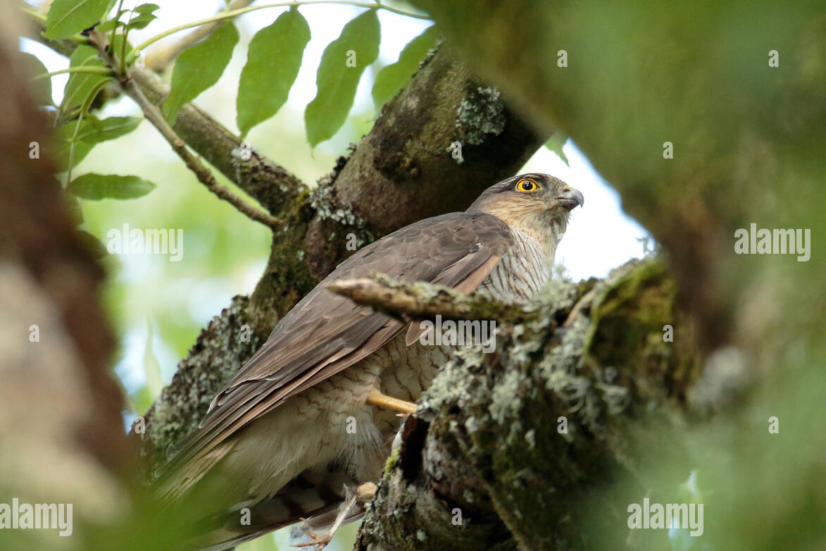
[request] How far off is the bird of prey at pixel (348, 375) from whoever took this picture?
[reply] 0.630 meters
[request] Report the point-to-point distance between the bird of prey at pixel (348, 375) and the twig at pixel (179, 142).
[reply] 0.144 meters
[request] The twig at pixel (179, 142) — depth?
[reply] 0.619 meters
